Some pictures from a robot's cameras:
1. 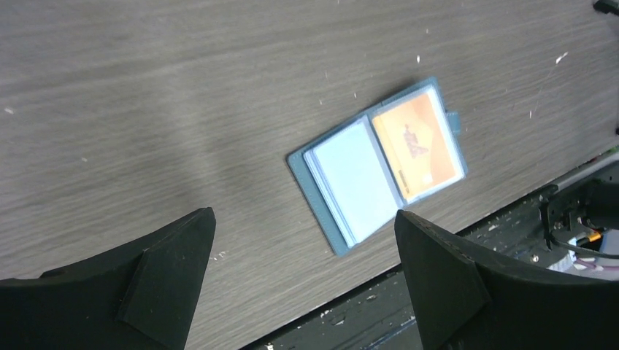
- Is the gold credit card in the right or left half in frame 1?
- Right
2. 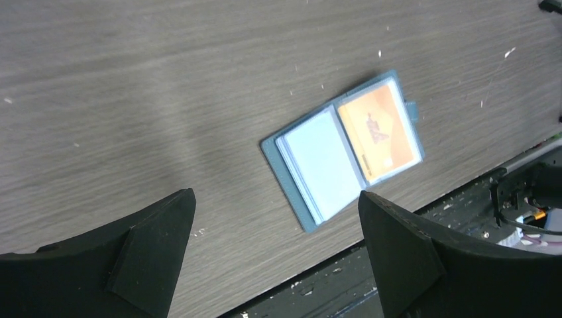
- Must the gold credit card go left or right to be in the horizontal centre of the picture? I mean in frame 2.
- Left
